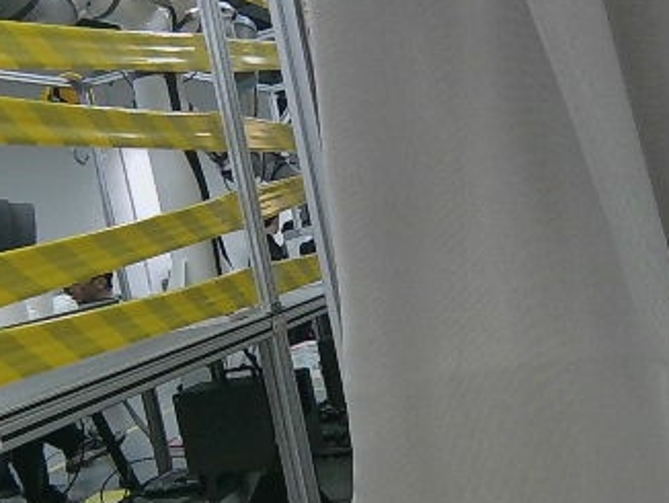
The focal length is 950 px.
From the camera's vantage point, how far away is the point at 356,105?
98.0cm

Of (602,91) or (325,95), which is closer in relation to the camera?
(602,91)

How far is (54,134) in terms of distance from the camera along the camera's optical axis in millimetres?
1732

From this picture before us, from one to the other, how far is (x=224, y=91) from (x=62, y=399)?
3.290 ft

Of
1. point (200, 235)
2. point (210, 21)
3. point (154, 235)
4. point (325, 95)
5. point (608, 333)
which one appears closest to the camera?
point (608, 333)

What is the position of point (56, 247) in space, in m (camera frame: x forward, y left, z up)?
(1.674, 0.481, 0.006)

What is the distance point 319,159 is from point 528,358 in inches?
12.19

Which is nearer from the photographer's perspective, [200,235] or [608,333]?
[608,333]

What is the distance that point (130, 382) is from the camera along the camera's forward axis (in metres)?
1.733

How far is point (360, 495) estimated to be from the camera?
39.11 inches

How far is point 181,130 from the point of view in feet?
7.065

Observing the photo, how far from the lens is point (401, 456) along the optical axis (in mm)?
987

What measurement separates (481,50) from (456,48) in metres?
0.028

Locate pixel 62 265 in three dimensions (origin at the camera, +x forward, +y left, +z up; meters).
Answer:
(1.676, 0.472, -0.026)

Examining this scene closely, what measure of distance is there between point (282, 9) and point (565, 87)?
334 mm

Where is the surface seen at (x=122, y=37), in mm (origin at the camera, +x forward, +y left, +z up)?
(1996, 432, 433)

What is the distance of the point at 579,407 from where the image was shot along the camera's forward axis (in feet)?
3.052

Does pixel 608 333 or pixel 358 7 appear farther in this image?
pixel 358 7

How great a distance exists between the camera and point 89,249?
175.3 cm

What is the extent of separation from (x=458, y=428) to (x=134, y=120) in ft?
4.005

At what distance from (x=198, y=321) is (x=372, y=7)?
1.211m

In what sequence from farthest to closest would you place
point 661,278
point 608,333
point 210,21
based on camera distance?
point 210,21
point 608,333
point 661,278

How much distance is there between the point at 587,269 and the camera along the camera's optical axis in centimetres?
91.7
